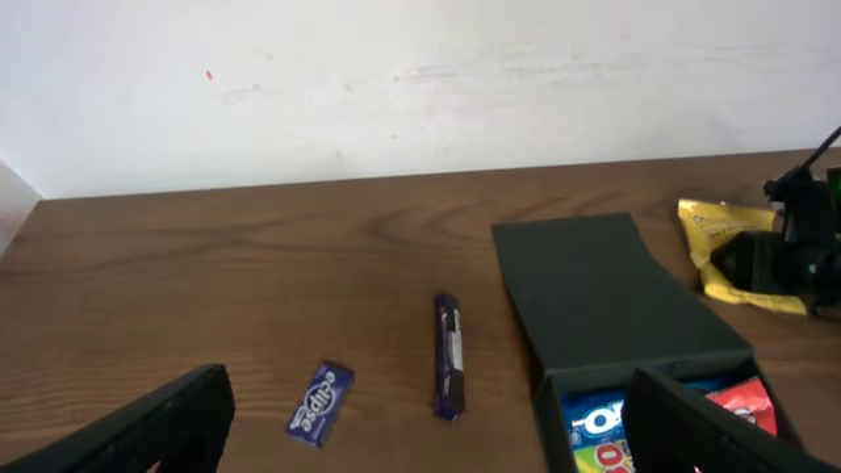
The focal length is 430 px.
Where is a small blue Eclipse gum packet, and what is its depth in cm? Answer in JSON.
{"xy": [317, 413], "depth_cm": 42.9}
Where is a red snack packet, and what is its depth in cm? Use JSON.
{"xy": [745, 400], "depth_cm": 37.1}
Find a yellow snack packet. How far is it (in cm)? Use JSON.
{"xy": [714, 221], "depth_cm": 55.8}
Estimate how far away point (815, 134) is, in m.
0.69
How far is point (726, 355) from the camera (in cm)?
39.5
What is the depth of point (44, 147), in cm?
60.7
